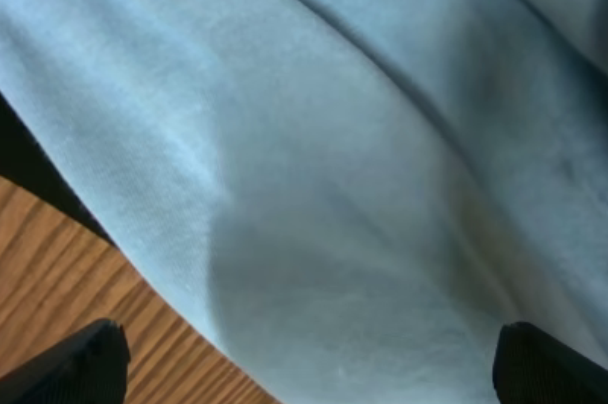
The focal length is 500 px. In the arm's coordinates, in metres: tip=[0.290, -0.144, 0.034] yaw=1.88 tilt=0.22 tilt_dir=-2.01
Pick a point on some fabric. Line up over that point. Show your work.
Fabric: pixel (309, 76)
Going straight down, the gripper lands at: (333, 262)
Gap right in the picture ≈ -0.007 m
Gap up in the picture ≈ 0.047 m
Picture right, in the arm's axes = (cos(yaw), sin(yaw)) = (cos(1.88), sin(1.88)) = (-0.304, 0.953)
Picture up, in the arm's axes = (-sin(yaw), cos(yaw)) = (-0.953, -0.304)
Move = gap right × picture right + gap up × picture up = -0.007 × (-0.304, 0.953) + 0.047 × (-0.953, -0.304) = (-0.043, -0.021) m
New position = tip + move = (0.290, -0.144) + (-0.043, -0.021) = (0.247, -0.165) m
Length of the move = √((-0.043)² + (-0.021)²) = 0.048 m
Already lined up (within 0.02 m)? 0.048 ≥ 0.02, so no
